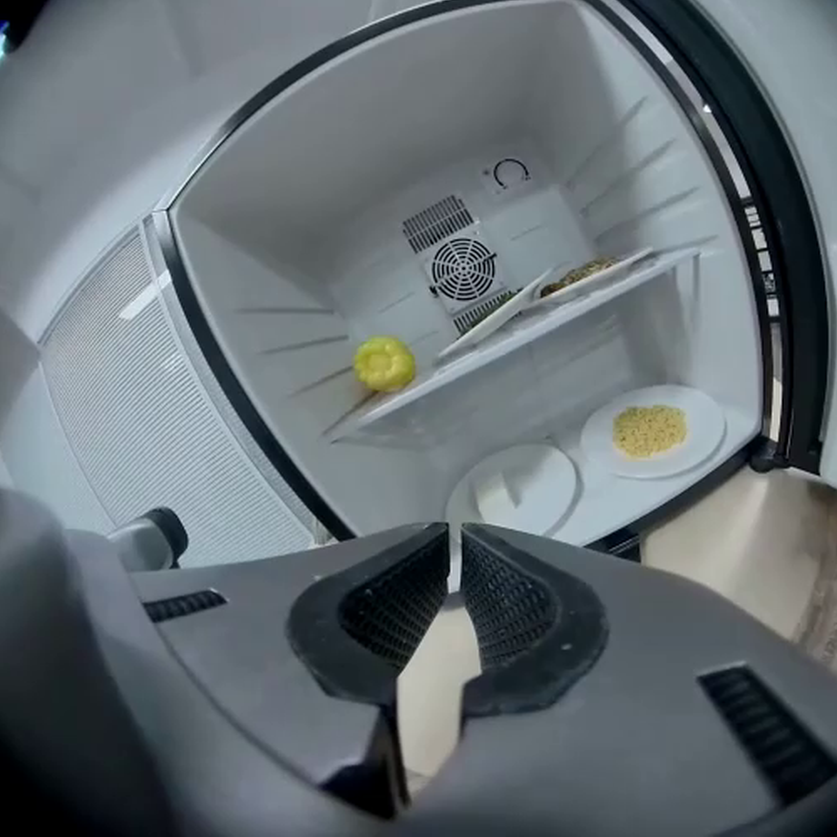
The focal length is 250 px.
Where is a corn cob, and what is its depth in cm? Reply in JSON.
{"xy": [387, 364], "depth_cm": 19.5}
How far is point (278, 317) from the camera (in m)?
0.20
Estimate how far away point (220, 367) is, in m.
0.14
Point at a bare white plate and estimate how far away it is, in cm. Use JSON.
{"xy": [523, 486], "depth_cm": 27.3}
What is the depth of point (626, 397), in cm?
29.5
